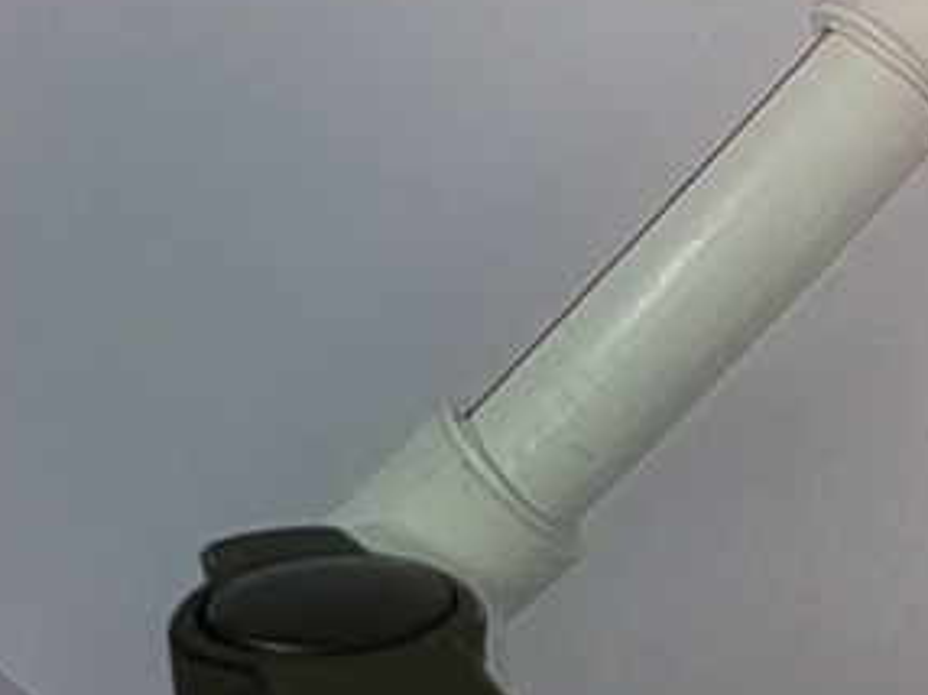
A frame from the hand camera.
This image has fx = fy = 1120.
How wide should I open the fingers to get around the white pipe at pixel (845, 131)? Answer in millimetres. Close to 23 millimetres.
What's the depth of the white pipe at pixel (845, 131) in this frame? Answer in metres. Roughly 0.151 metres from the viewpoint.
